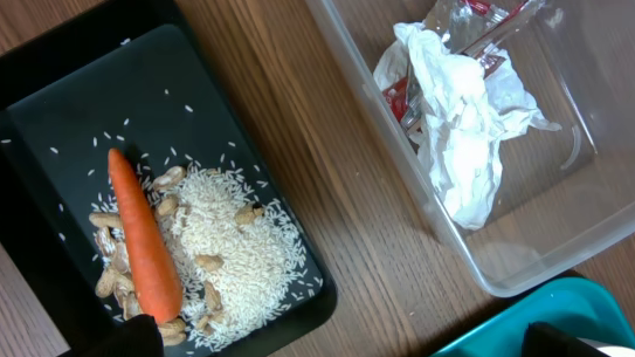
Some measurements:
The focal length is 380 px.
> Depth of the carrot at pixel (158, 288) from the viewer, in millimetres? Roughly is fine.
279 millimetres
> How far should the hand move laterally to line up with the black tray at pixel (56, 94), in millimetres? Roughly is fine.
left: 220 millimetres
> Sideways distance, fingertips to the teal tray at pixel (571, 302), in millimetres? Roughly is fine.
right: 202 millimetres
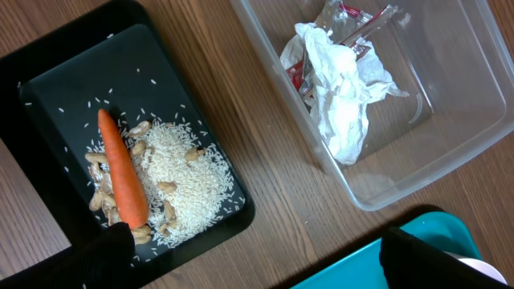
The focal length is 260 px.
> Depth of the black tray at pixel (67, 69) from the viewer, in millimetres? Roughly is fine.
291 millimetres
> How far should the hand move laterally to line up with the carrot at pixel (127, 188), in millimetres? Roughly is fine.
left: 142 millimetres
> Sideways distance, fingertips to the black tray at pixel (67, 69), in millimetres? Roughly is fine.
left: 216 millimetres
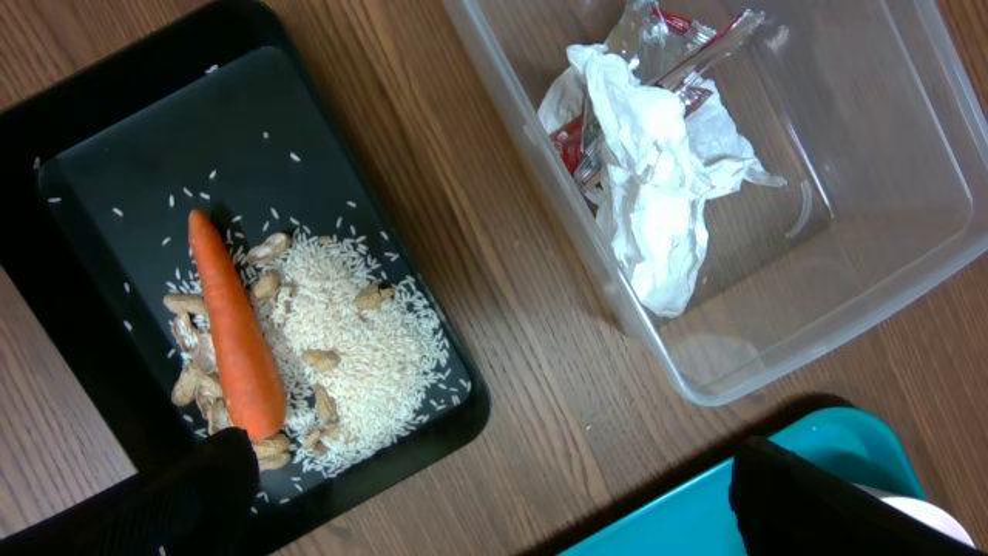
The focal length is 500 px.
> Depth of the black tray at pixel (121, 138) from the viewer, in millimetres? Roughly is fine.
291 millimetres
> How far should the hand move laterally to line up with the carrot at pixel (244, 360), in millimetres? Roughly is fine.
left: 142 millimetres
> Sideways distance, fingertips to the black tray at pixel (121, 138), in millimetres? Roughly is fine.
left: 220 millimetres
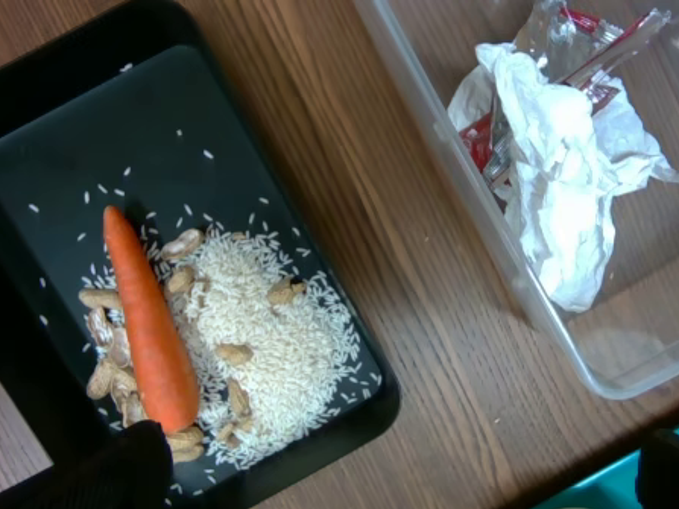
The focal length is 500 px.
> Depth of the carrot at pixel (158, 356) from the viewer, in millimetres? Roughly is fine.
281 millimetres
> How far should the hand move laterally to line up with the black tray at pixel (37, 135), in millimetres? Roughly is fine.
left: 220 millimetres
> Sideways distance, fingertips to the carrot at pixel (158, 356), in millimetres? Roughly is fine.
left: 142 millimetres
